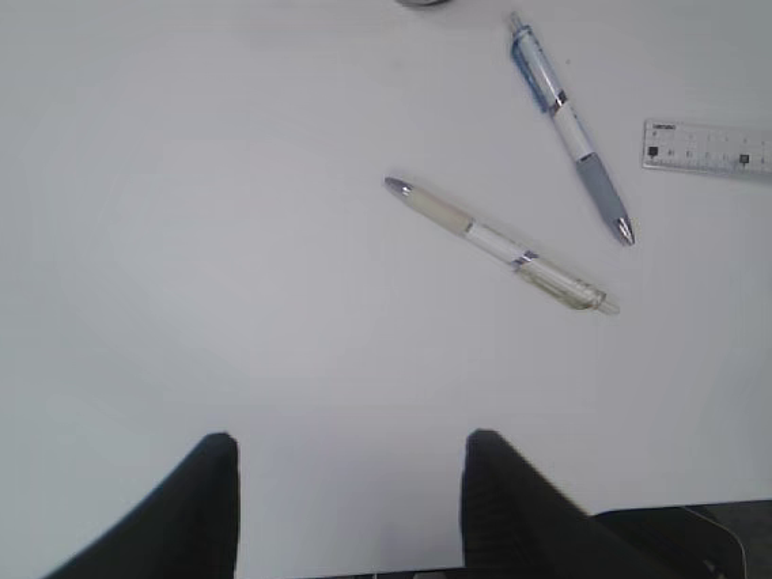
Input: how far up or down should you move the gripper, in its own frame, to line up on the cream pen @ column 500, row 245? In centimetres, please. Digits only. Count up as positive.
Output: -3.0
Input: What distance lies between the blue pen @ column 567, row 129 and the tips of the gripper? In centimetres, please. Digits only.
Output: 31.8
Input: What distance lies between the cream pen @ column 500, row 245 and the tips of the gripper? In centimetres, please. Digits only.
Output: 27.4
